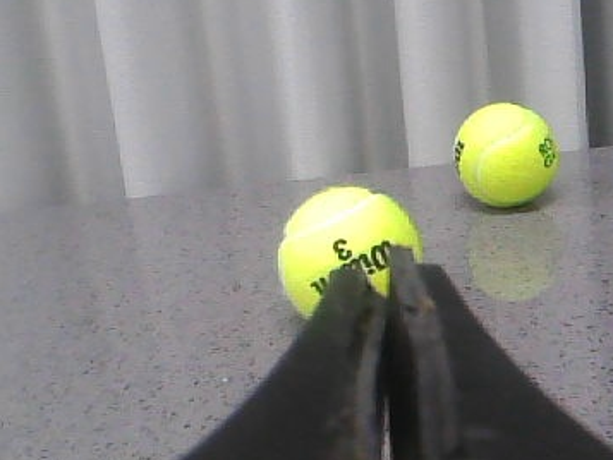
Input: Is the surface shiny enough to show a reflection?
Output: Yes, the surface shows a faint reflection.
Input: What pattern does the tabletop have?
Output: Grey with dark speckles
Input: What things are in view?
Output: Two tennis balls, a speckled surface, a pale curtain-like backdrop, dark gripper fingers
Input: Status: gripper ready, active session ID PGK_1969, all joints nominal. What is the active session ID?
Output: The active session ID is PGK_1969.
Input: How much farther into the scene does the spot at (9, 223) lie than the tennis ball at pixel (347, 249)?
Output: 30.8 cm
